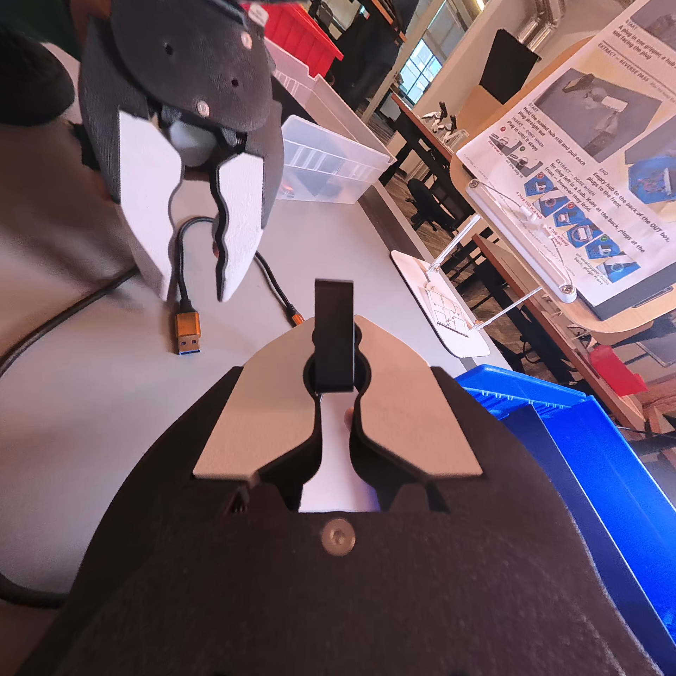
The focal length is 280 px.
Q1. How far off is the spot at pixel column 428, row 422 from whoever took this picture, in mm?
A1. About 76 mm.

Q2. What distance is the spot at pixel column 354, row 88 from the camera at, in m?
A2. Maybe 3.202 m.

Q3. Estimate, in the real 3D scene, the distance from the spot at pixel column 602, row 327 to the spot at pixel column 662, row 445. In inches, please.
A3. They're about 46.9 in apart.

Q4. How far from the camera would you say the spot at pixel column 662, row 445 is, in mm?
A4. 1047 mm or so.

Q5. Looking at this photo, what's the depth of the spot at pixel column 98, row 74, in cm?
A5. It's 12.5 cm away.

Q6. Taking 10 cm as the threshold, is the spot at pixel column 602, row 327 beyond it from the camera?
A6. yes

